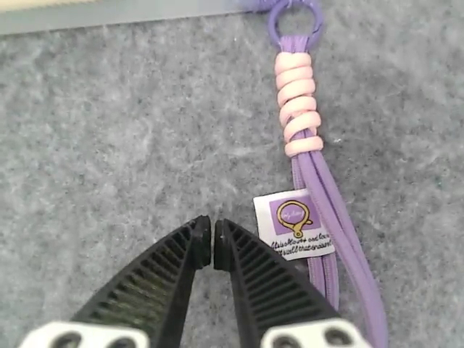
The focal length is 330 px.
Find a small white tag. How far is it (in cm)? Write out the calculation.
Position in the image: (291, 228)
Opposite edges: (286, 191), (300, 257)
Size in pixels = sqrt((300 - 286)^2 + (257 - 191)^2) = 67 px
Physical size ≈ 2.8 cm
Distance = focal length * physical size / size in pixels = 330 * 2.8 / 67 = 13.8 cm
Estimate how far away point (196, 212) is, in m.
0.135
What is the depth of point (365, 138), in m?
0.150
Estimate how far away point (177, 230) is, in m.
0.115
